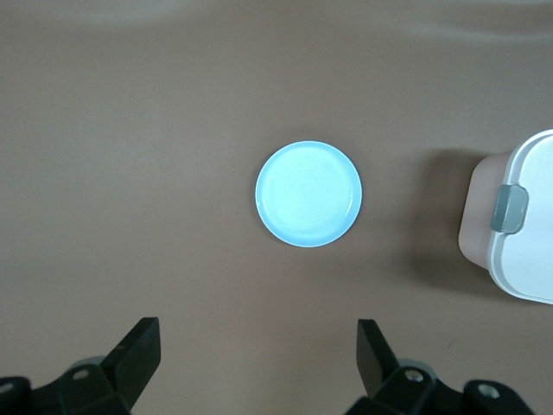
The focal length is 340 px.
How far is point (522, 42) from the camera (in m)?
0.582
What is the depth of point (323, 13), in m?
0.579
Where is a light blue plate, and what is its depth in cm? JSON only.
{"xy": [308, 193], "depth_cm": 60.1}
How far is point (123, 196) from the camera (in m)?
0.607
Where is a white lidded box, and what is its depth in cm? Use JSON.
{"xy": [527, 233], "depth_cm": 45.5}
